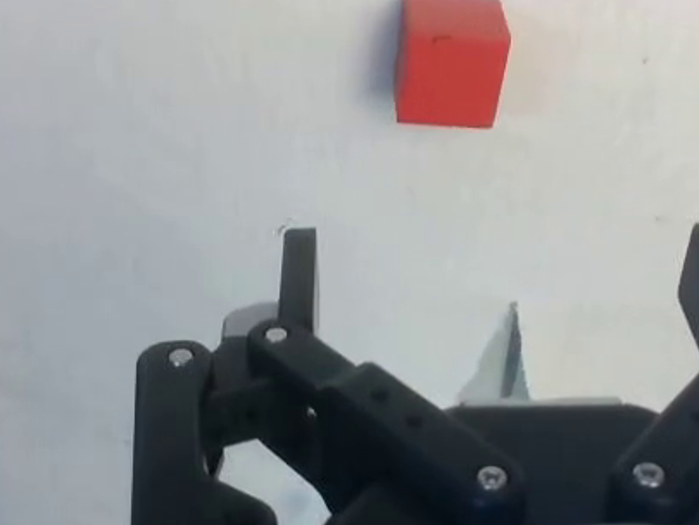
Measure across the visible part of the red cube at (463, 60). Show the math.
Actual size ≈ 5.6 cm
Edge pixels: (396, 56), (506, 64)
Size in pixels = √((506 - 396)² + (64 - 56)²) = 110 px
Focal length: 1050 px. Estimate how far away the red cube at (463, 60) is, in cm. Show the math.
Depth = focal length · actual size / size in pixels = 1050 · 5.6 / 110 = 53.5 cm
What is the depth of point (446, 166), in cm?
60.9
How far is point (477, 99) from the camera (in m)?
0.527
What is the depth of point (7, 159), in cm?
59.9
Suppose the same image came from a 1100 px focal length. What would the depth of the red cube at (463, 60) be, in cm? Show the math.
Depth = focal length · actual size / size in pixels = 1100 · 5.6 / 110 = 56.0 cm
